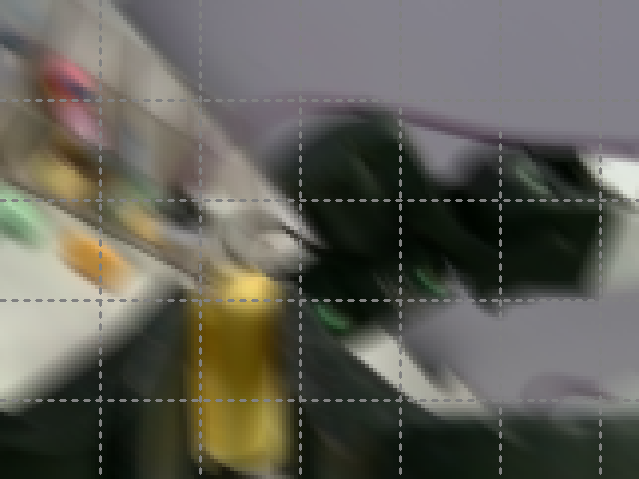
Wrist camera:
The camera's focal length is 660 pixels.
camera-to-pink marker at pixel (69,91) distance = 0.542 meters.
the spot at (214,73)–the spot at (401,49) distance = 0.249 meters.
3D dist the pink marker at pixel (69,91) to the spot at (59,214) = 0.116 meters.
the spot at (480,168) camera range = 0.377 meters.
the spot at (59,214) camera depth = 0.498 meters.
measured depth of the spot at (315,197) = 0.335 meters.
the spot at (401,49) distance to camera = 0.771 meters.
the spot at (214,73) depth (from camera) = 0.859 meters.
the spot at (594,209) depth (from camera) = 0.337 meters.
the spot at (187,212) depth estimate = 0.380 meters.
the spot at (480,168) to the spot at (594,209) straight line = 0.066 meters.
